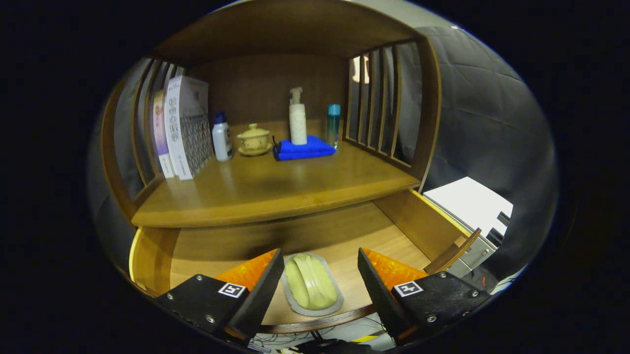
How far is it from pixel [208, 130] over to the pulled-out drawer seen at [403, 217]? Straight line: 520 mm.
I want to know how far pixel [201, 96] is from the camera. Roughly 249 mm from the viewpoint.
Depth check: is pixel [396, 287] in front of pixel [410, 170] from the camera's point of view? Yes or no? Yes
As seen in the photo, which lies farther from the camera: pixel [384, 91] or pixel [208, 130]? It's pixel [208, 130].
What depth does the camera see pixel [262, 224] at? The depth is 300 mm.
How far into the scene is the pulled-out drawer seen at [403, 217], counting from the camera? Roughly 275 mm.
Camera-to-pixel [249, 246] range? Roughly 249 mm from the viewpoint.
